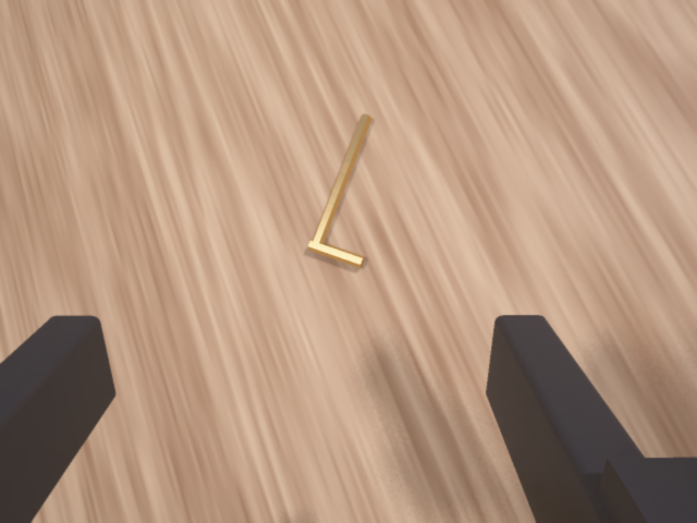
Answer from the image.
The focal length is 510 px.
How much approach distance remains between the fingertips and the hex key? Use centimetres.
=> ~14.2 cm
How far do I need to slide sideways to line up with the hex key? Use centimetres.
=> Right: 0.5 cm
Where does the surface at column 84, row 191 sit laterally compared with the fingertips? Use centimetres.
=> Left: 14.0 cm
